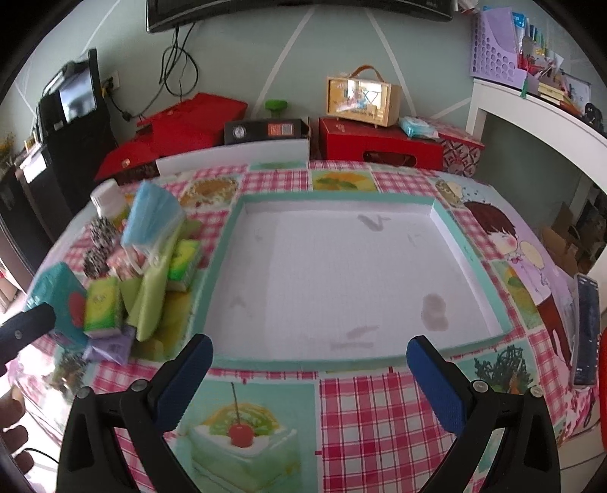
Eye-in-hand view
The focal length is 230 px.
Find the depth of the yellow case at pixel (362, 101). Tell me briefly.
Roughly 52.2 cm.
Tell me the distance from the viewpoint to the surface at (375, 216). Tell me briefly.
Roughly 31.7 cm from the viewpoint.
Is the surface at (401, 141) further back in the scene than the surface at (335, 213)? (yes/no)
yes
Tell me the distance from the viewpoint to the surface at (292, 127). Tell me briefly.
The surface at (292, 127) sits about 46.9 cm away.
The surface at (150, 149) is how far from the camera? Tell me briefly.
Around 49.6 cm.
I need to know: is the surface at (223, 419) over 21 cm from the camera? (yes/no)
no
